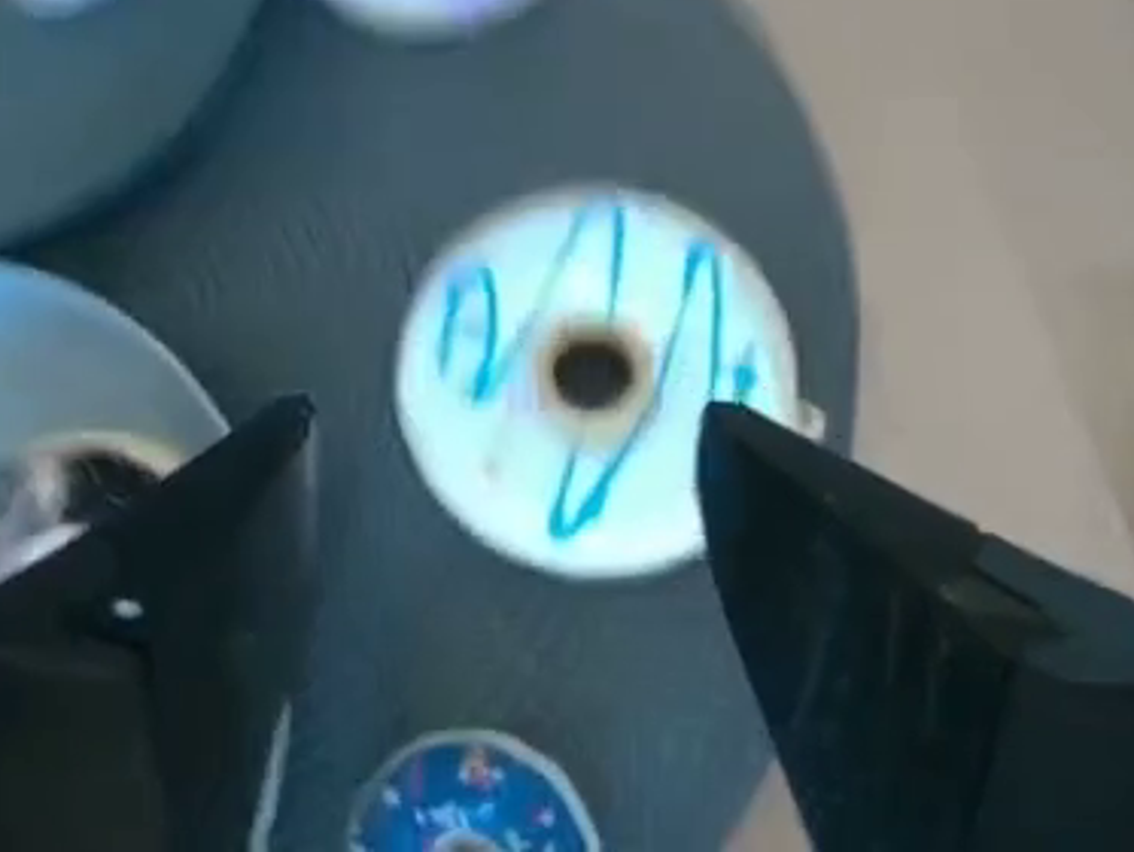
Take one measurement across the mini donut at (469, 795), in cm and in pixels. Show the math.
Real size ≈ 4.1 cm
Edges: (363, 791), (573, 791)
Size in pixels = 573 - 363 = 210 px
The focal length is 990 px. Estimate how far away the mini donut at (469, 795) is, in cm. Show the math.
Distance = focal length · real size / size in pixels = 990 · 4.1 / 210 = 19.3 cm
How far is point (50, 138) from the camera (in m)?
0.273
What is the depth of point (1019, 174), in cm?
23.1
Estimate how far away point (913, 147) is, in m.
0.238
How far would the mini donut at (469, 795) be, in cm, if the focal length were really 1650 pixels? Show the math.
Distance = focal length · real size / size in pixels = 1650 · 4.1 / 210 = 32.2 cm
